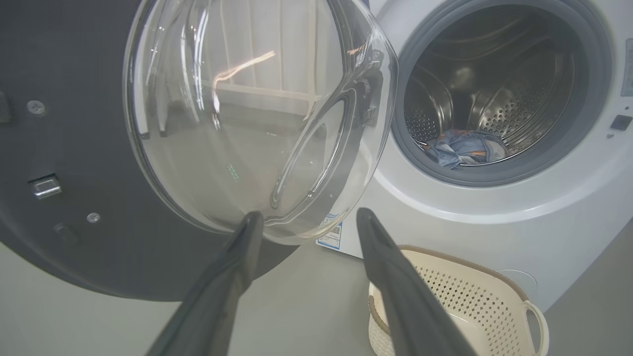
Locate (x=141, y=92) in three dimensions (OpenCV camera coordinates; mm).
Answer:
(-122, -67, 157)

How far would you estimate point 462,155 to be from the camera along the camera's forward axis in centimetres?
55.6

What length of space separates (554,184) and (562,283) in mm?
244

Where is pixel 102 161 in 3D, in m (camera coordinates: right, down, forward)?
(-0.147, -0.019, 0.155)

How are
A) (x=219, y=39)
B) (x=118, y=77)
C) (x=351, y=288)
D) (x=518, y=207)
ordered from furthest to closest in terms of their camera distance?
(x=351, y=288) → (x=518, y=207) → (x=219, y=39) → (x=118, y=77)

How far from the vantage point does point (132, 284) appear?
0.650 feet

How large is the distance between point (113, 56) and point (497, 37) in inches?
32.38

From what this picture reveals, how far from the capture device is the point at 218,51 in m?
0.181

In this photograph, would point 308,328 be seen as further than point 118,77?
Yes

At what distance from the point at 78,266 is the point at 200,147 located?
121 mm

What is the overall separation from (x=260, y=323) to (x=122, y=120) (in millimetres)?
513

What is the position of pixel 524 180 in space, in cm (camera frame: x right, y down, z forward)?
(39.3, -1.9, 45.3)

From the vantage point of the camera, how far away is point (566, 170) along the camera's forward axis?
417 mm

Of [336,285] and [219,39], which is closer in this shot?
[219,39]

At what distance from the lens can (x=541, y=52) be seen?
59.9cm

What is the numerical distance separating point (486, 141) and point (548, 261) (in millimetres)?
288

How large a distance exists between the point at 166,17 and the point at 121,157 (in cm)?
10.1

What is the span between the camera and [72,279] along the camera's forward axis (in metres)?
0.162

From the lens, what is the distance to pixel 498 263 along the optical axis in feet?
1.754

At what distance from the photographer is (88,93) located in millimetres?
137

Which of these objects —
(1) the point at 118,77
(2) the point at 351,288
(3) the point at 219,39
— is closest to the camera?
(1) the point at 118,77

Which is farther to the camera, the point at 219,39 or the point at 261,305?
the point at 261,305

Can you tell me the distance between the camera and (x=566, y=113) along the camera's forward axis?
38.7 centimetres
